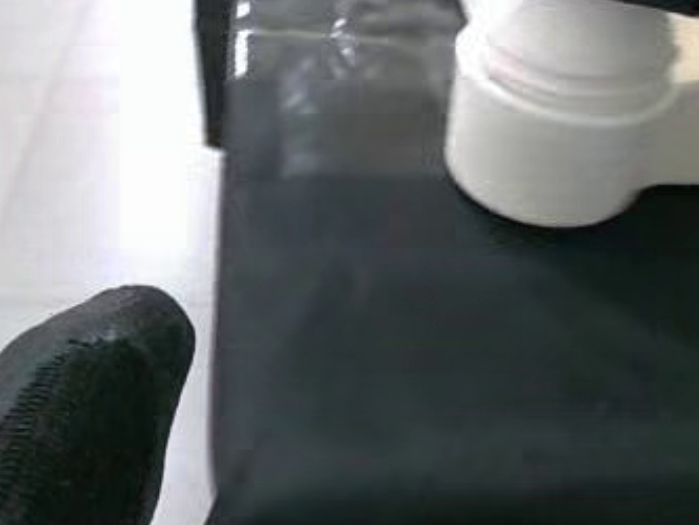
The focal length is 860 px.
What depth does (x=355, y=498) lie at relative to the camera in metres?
0.158

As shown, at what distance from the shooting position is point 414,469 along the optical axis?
6.33 inches

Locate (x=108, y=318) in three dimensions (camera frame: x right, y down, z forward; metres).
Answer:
(-0.024, 0.006, 0.086)

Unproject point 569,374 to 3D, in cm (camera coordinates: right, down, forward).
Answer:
(4.6, 2.4, 17.8)

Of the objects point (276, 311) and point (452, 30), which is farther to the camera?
point (452, 30)

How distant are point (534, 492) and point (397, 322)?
4.6 cm

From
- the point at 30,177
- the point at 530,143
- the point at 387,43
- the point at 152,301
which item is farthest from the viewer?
the point at 30,177

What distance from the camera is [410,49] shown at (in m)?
0.273

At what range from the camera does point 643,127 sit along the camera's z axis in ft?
0.603

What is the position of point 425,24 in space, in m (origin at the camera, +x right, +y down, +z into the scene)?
(0.026, -0.081, 0.285)

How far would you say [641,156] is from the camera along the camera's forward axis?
195mm

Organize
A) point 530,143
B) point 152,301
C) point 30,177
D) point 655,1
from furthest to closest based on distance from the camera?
point 30,177, point 530,143, point 655,1, point 152,301

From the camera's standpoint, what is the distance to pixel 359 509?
15.8 cm

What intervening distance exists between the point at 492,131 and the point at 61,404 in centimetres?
14.4

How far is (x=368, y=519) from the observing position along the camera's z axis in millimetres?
158

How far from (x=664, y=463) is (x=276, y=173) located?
115 mm

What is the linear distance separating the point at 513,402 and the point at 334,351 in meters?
0.038

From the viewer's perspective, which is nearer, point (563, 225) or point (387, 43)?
point (563, 225)

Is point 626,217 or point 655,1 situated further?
point 626,217

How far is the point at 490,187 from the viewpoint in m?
0.208

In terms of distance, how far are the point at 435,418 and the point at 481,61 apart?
0.276 feet

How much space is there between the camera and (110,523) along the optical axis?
0.076 meters

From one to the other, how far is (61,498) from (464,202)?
0.518 ft
